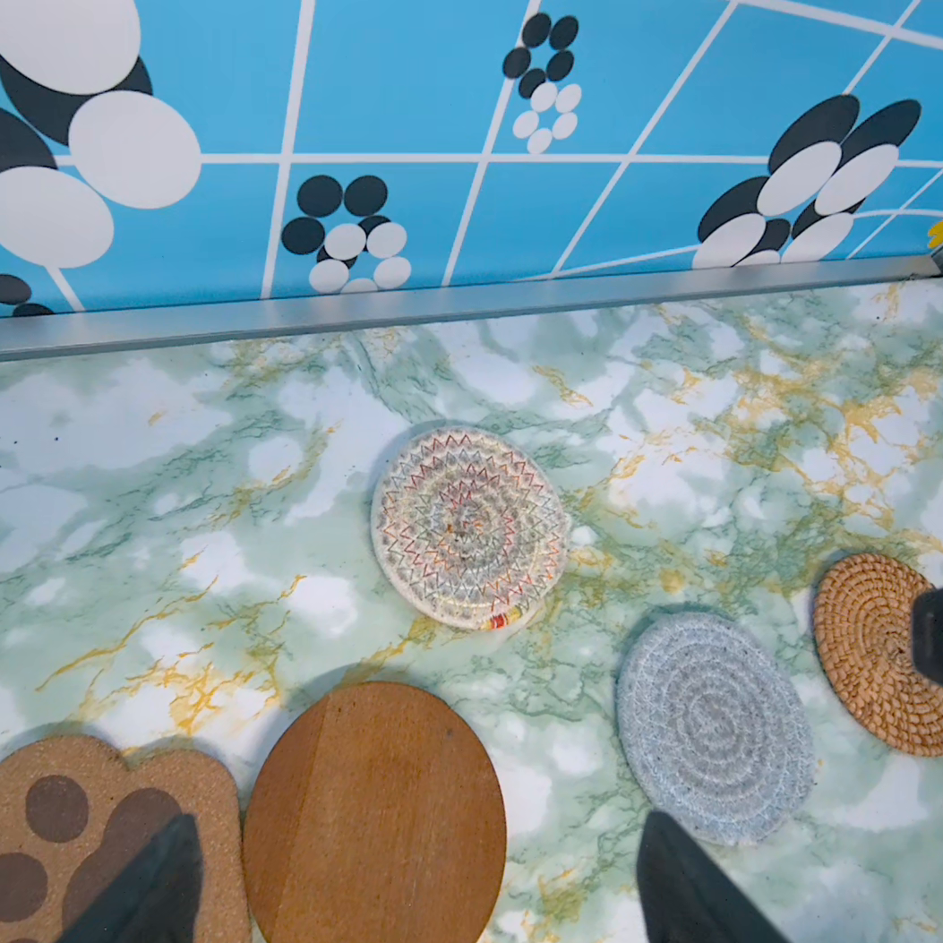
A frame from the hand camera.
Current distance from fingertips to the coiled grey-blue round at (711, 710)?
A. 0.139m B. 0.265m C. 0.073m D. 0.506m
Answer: B.
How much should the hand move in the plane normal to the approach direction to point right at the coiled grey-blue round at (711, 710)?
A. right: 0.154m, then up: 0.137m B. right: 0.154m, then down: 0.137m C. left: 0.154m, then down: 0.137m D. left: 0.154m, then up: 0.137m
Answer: B.
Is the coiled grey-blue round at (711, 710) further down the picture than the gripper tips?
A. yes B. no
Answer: B.
